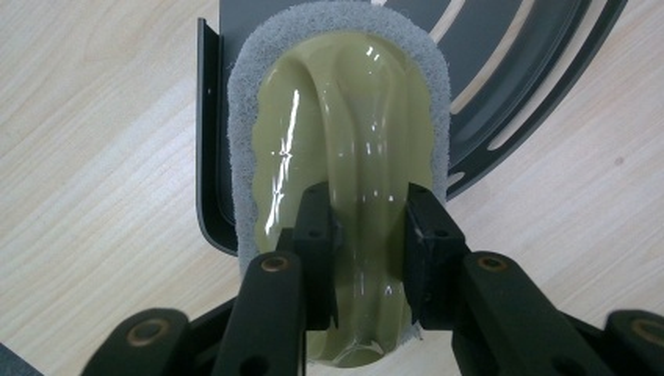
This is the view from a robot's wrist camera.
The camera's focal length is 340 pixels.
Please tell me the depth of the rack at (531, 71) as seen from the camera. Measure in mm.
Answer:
216
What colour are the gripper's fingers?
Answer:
Black
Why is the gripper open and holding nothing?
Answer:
It isn't empty; it's gripping a scrubbing brush or sponge.
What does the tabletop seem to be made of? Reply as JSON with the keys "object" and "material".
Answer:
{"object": "tabletop", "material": "wood or wood-effect laminate"}
